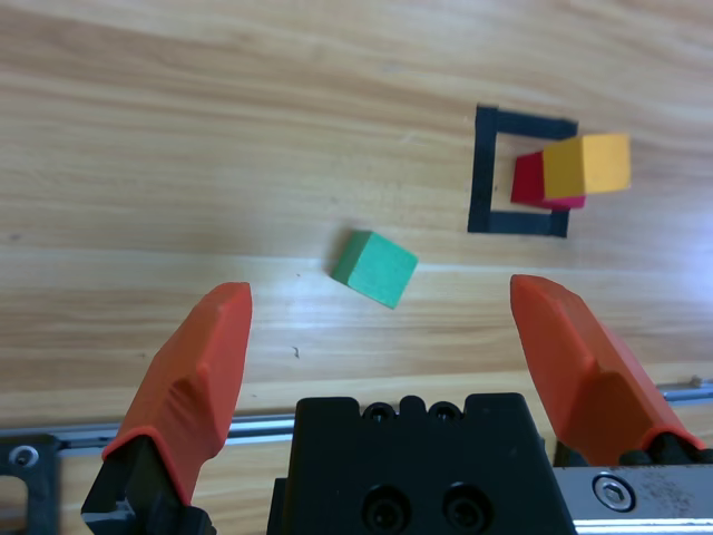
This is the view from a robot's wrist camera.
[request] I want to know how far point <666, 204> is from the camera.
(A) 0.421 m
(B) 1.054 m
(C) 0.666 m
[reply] A
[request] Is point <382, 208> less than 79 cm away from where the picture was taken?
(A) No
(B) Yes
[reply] B
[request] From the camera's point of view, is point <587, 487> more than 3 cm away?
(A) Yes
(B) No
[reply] A
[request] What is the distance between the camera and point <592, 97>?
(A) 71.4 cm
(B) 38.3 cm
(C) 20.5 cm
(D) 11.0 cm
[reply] B
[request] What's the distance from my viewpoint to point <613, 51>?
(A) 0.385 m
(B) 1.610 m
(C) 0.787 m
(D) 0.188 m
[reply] A
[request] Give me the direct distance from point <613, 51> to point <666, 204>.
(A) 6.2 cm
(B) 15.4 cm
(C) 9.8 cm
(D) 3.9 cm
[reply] B
